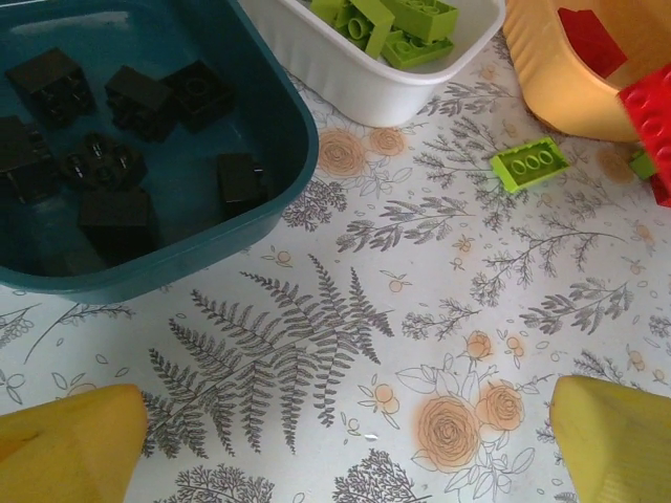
the spot at (x=141, y=428) camera range: 95 millimetres
front-most of the spot at (x=583, y=144), the spot at (x=133, y=307): the spot at (x=133, y=307)
the spot at (x=602, y=169) camera distance: 360 millimetres
range to the spot at (x=149, y=334): 215 millimetres
camera-to-spot at (x=656, y=149) distance: 214 millimetres
depth of the spot at (x=334, y=349): 237 millimetres
